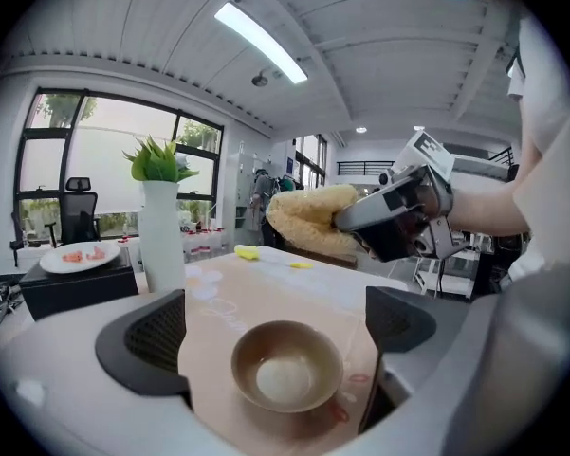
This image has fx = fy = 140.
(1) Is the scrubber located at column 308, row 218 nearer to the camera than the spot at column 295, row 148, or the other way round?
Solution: The scrubber located at column 308, row 218
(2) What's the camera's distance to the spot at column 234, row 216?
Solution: Roughly 2.37 m
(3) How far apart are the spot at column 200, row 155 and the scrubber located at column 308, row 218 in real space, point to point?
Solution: Roughly 3.02 m
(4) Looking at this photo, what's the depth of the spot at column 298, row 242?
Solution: Roughly 0.14 m
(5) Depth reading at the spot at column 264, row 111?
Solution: Roughly 2.43 m
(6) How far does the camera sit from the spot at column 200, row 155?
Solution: Roughly 2.29 m
